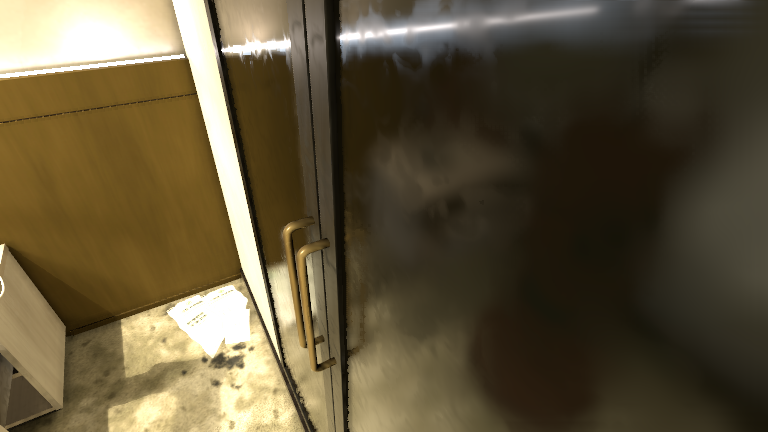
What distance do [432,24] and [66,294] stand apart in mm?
1898

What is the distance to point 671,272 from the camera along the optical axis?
14.2cm

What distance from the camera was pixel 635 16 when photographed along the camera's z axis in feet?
0.421

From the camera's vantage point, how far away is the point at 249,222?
3.766 ft

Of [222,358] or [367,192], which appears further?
[222,358]

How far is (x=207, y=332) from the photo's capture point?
1.702 metres

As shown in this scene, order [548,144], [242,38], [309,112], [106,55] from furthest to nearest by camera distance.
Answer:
[106,55], [242,38], [309,112], [548,144]

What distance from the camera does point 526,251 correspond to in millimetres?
202

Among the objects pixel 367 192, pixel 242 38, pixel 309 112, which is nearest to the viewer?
pixel 367 192

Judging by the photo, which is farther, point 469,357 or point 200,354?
point 200,354

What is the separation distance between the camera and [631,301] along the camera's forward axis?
0.521 feet

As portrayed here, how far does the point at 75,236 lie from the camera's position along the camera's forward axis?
1460 mm

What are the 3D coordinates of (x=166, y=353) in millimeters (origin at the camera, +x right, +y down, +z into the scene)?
(-886, 560, 1631)

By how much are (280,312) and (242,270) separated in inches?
33.56

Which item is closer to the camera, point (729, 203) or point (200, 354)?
point (729, 203)

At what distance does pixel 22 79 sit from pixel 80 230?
0.548 meters

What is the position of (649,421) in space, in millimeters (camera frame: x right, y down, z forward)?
(111, 86, 167)

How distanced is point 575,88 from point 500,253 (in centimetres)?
9.7

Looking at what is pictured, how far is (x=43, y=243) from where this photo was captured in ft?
4.651

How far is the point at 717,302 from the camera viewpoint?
0.131 metres

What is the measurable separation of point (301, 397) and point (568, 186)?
1.350 meters

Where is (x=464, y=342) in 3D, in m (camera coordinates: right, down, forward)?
(0.057, 0.089, 0.283)

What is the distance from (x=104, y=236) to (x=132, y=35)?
0.745 metres
